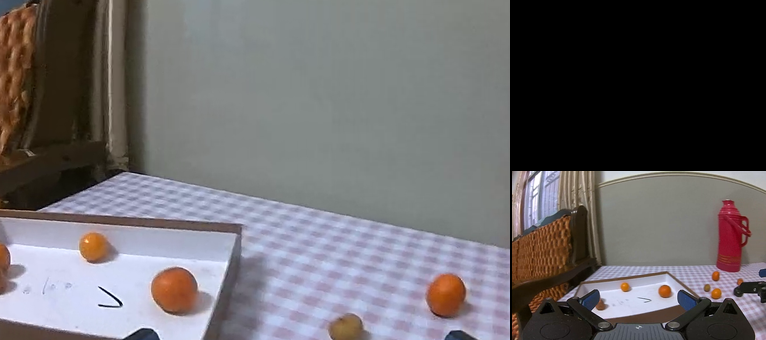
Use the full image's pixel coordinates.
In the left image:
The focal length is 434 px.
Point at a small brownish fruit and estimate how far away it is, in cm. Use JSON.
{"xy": [346, 328], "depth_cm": 33.2}
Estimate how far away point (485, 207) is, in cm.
56.0
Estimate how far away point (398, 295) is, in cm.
41.7
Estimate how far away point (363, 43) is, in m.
0.560
